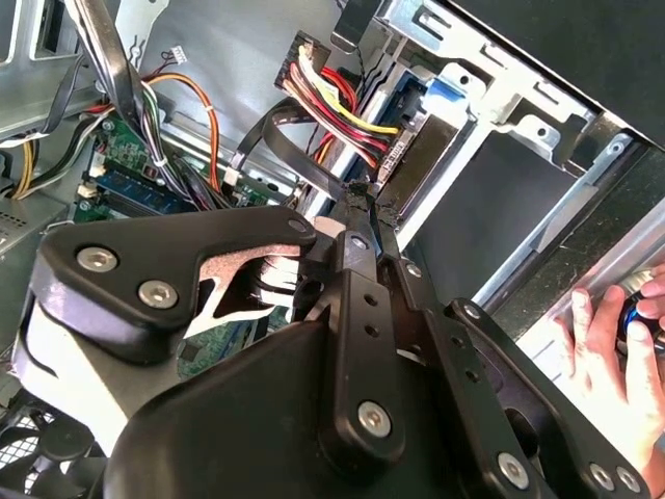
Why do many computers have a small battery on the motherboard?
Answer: It keeps the clock running and can preserve basic settings while the computer is unplugged.
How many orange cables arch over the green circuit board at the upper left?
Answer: There is one orange cable arching there.
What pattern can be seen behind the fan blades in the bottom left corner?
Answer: A mesh of small holes
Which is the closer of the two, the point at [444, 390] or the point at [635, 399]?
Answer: the point at [444, 390]
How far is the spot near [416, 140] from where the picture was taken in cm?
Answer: 16.0 cm
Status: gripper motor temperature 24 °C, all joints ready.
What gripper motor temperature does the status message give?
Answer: 24 °C
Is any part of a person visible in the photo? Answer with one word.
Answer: Yes
